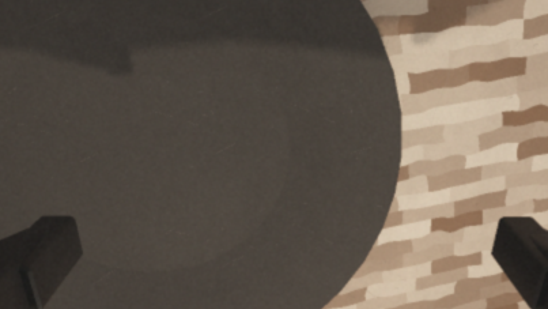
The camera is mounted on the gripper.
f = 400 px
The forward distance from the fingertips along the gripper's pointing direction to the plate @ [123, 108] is 6.9 centimeters.
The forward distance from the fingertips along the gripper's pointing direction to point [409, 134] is 9.0 centimeters.
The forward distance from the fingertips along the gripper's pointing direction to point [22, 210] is 6.1 centimeters.
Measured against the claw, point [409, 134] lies right.
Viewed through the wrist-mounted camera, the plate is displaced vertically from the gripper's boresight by 0.8 centimeters up.
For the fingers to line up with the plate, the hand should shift 6.3 centimeters to the left.
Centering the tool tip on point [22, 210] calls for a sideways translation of 10.6 centimeters to the left.
